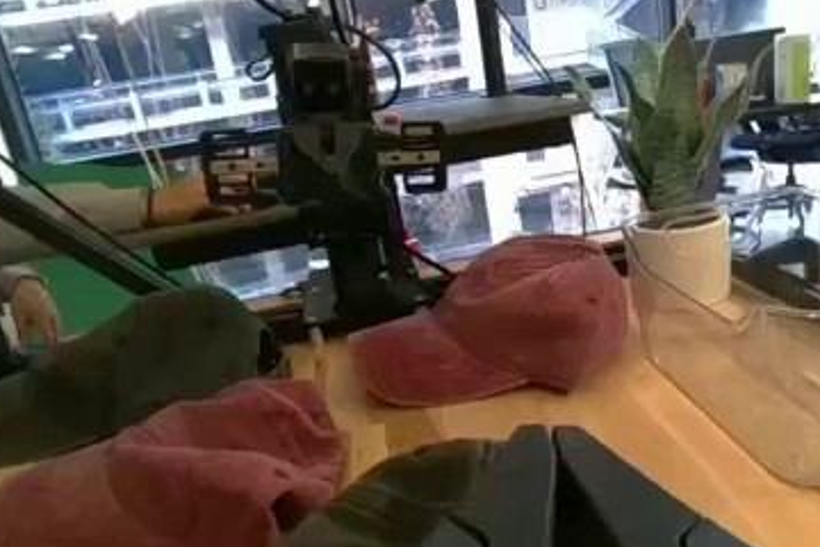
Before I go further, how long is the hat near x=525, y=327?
Roughly 22.5 cm
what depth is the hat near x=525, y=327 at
Roughly 56.9 cm
